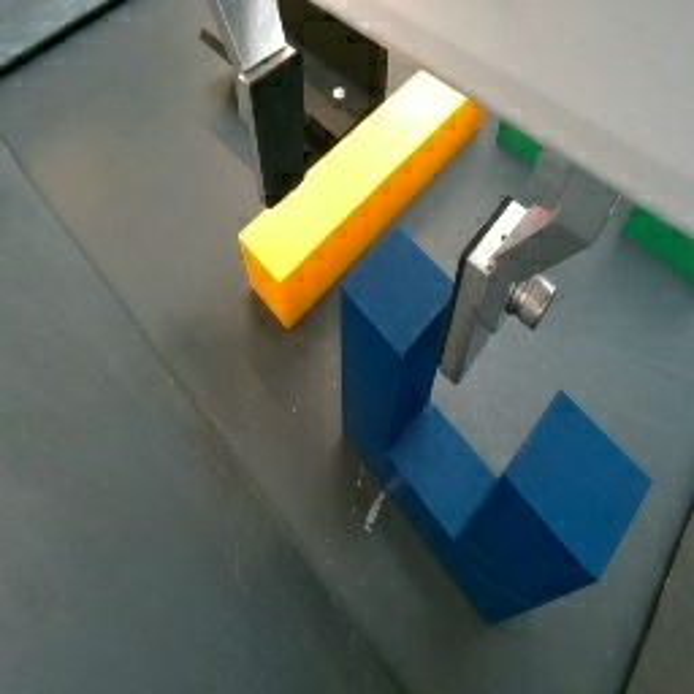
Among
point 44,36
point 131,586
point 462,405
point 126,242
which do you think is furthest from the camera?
point 44,36

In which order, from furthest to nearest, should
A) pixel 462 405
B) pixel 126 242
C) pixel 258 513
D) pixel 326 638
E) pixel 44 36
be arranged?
pixel 44 36 → pixel 126 242 → pixel 462 405 → pixel 258 513 → pixel 326 638

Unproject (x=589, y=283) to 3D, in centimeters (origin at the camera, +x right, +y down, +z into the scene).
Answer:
(15.9, -3.0, 26.7)

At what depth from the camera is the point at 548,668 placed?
0.187 meters

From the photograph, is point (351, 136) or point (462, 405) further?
point (351, 136)

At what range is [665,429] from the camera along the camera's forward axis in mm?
228

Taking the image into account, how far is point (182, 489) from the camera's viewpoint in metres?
0.188

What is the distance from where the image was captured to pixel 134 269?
0.923ft

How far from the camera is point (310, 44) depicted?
358mm

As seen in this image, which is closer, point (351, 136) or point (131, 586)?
point (131, 586)

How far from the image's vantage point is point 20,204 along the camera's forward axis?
27.5cm

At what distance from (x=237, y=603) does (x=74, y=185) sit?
0.274m

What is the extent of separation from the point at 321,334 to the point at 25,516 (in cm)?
15.7

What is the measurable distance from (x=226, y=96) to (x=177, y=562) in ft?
0.954

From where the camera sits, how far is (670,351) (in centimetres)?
24.7

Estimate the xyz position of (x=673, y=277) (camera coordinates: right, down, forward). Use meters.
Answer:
(0.213, -0.033, 0.267)

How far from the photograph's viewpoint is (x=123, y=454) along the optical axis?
0.607ft

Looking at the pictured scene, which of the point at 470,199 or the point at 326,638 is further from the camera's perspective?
the point at 470,199

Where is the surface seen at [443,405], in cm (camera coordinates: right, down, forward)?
(5.8, 2.5, 23.7)

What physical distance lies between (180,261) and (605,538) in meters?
0.260

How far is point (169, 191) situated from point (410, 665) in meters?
0.277

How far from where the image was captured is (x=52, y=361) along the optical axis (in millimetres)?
199

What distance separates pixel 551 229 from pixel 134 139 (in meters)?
0.337
